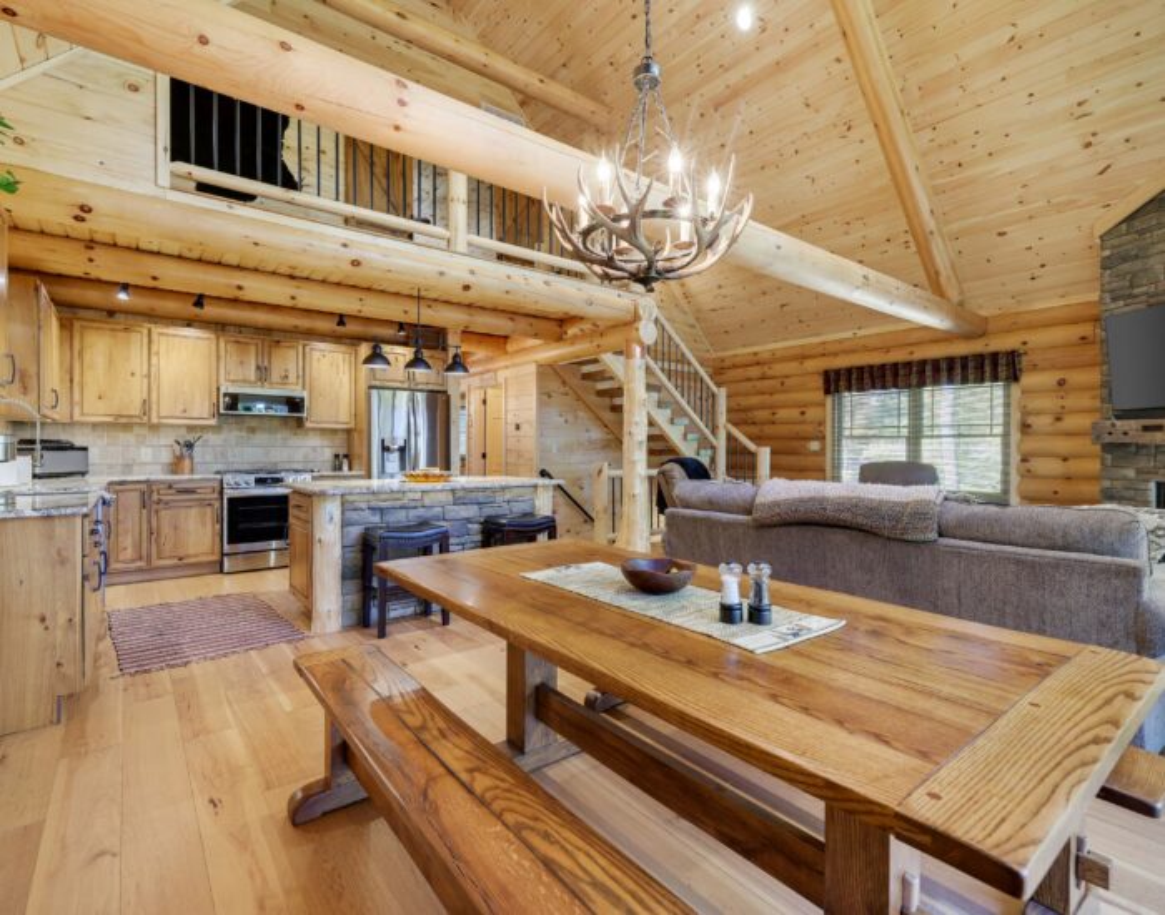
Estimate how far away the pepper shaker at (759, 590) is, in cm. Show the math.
Opposite edges: (760, 562), (760, 625)
Actual span ≈ 16.8 cm
Apparent span = 625 − 562 = 63 px
Focal length ≈ 610 px
Depth = focal length × actual span ÷ apparent span = 610 × 16.8 ÷ 63 = 162.7 cm
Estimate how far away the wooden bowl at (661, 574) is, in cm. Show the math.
Opposite edges: (620, 570), (694, 572)
Actual span ≈ 22.4 cm
Apparent span = √((694 − 620)² + (572 − 570)²) = 74 px
Depth = focal length × actual span ÷ apparent span = 610 × 22.4 ÷ 74 = 184.6 cm
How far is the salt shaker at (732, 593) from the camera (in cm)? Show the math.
Opposite edges: (731, 562), (731, 624)
Actual span ≈ 16.6 cm
Apparent span = 624 − 562 = 62 px
Depth = focal length × actual span ÷ apparent span = 610 × 16.6 ÷ 62 = 163.3 cm
